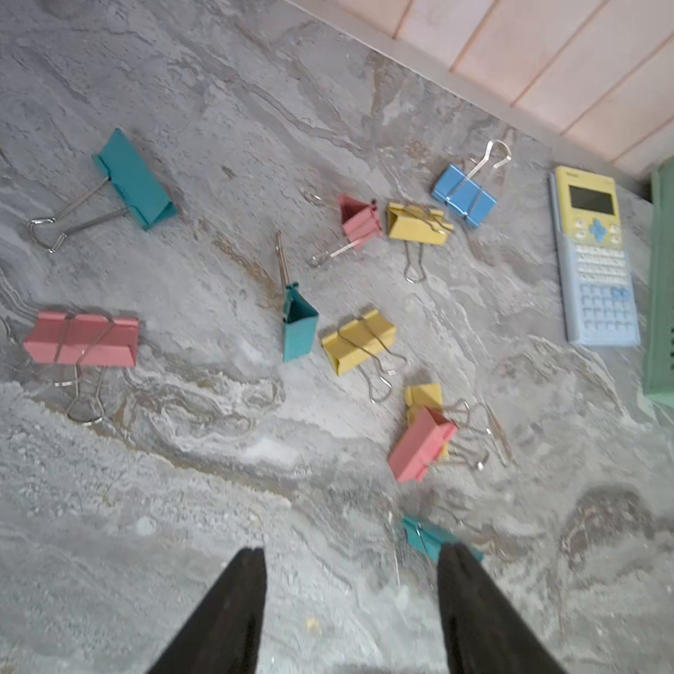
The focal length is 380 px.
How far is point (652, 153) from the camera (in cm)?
41.6
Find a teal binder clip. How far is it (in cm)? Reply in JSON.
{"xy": [119, 162], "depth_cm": 23.4}
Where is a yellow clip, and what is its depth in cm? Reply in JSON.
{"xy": [363, 338], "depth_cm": 26.6}
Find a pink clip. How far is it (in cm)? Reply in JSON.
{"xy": [430, 431], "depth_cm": 24.9}
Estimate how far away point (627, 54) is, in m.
0.335
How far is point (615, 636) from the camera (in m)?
0.322
